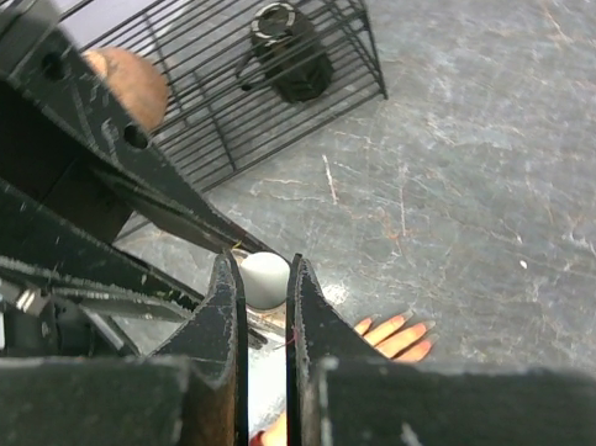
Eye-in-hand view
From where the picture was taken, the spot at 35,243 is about 13.6 cm away.
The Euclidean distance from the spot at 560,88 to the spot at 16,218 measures 58.0 cm.
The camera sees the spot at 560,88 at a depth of 54.6 cm.
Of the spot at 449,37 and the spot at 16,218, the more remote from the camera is the spot at 449,37.
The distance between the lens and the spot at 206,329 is 9.1 cm.
